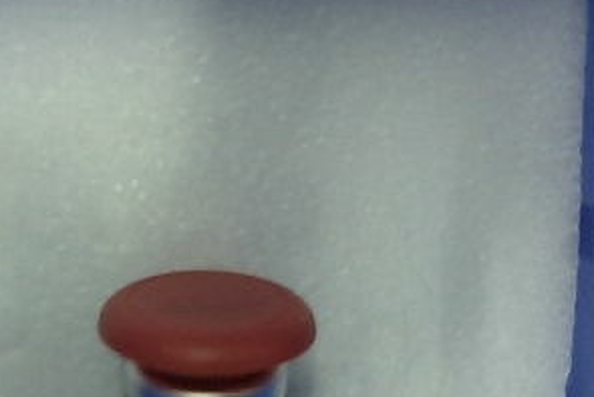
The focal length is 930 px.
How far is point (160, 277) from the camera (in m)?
0.188
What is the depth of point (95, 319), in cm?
19.3
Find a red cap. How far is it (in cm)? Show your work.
Position in the image: (196, 325)
Edge pixels: (99, 317), (312, 335)
Size in pixels = √((312 - 99)² + (335 - 317)²) = 214 px
Real size ≈ 4.0 cm
Distance from the camera = focal length · real size / size in pixels = 930 · 4.0 / 214 = 17.4 cm
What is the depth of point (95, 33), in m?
0.182
